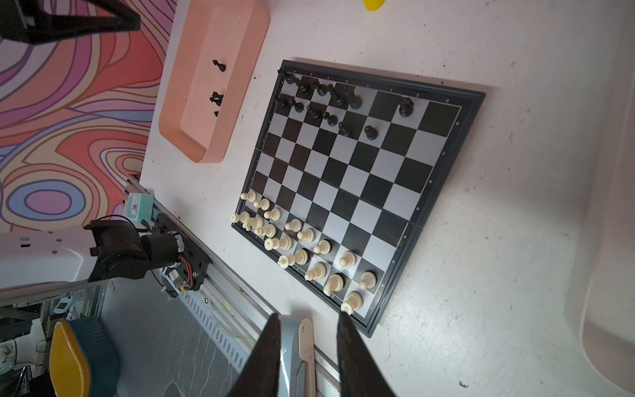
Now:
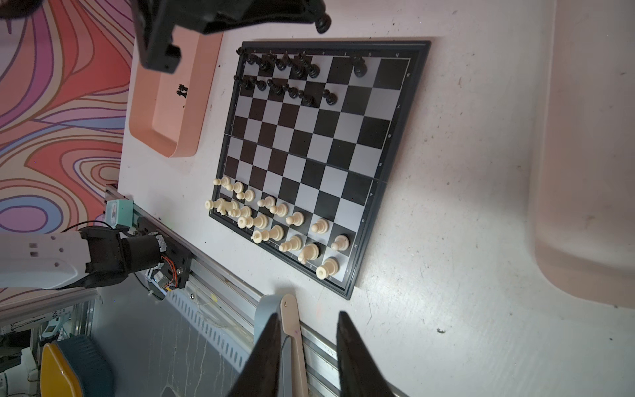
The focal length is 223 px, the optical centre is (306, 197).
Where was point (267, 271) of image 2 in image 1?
[285, 290]
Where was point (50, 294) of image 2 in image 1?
hidden
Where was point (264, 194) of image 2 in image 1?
[291, 215]
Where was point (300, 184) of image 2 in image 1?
[329, 212]
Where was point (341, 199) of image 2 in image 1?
[372, 236]
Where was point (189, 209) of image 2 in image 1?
[210, 214]
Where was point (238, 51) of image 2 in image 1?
[279, 70]
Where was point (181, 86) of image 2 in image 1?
[214, 93]
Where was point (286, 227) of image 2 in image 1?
[310, 253]
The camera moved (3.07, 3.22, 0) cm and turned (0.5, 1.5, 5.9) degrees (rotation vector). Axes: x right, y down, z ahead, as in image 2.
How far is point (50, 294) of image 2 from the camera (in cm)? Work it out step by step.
Same point in image 1: hidden, so can't triangulate
Depth by eye ~ 57.5 cm
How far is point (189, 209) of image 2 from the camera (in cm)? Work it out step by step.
Same point in image 1: (210, 214)
Lens distortion: small
Without the rotation = (210, 214) rotated by (-0.5, -1.5, -5.9) degrees = (205, 226)
Shift in y = 226 - 209 = 17 px
Pixels from centre = 226 - 197 = 29 px
Depth = (focal length * move down - pixels from centre * move ahead) / shift = (223 * 3.22 - 29 * 0) / 17 = (718.06 - 0) / 17 = 718.06 / 17 = 42.2 cm
